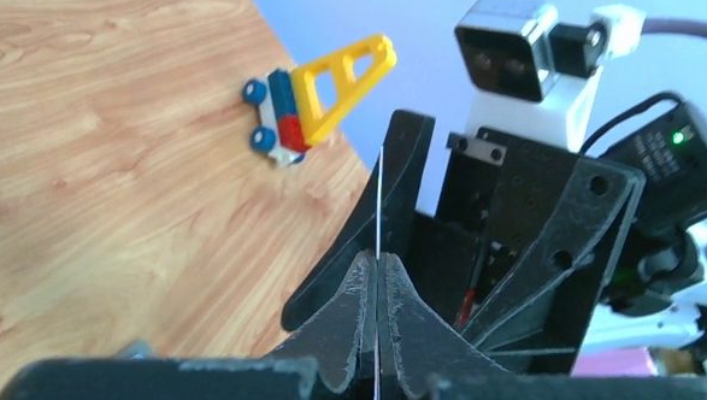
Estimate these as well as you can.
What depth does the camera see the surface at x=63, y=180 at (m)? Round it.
0.38 meters.
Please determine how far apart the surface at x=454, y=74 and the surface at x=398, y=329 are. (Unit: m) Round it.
0.66 meters.
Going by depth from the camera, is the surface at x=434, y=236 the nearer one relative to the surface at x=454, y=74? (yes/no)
Yes.
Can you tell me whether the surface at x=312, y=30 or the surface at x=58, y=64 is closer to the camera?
The surface at x=58, y=64.
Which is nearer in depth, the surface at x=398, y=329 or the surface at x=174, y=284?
The surface at x=398, y=329.
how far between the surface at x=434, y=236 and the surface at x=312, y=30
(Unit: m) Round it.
0.56 meters.
